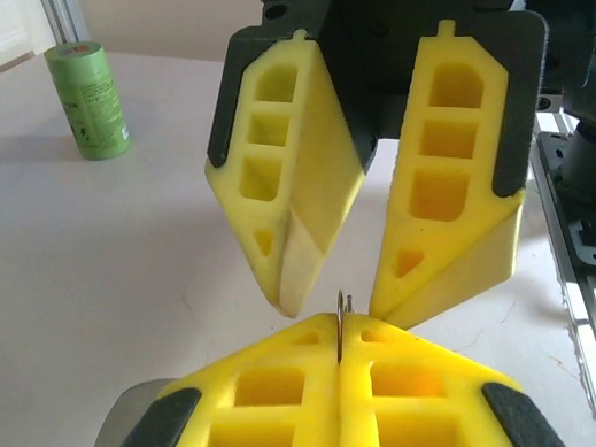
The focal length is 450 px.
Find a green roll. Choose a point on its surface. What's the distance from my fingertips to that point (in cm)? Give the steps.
Where the fingertips would meet: at (341, 338), depth: about 9.4 cm
Green roll: at (78, 64), depth: about 39.8 cm
Ahead = object depth - fingertip depth = 39.8 - 9.4 = 30.4 cm
Right of the fingertips: about -22.8 cm
Down from the fingertips: about -12.9 cm
Distance = sqrt(ahead^2 + right^2 + down^2) = sqrt(30.4^2 + (-22.8)^2 + (-12.9)^2) = 40.1 cm
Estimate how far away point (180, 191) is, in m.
0.414
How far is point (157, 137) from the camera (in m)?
0.492
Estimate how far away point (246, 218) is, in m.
0.103
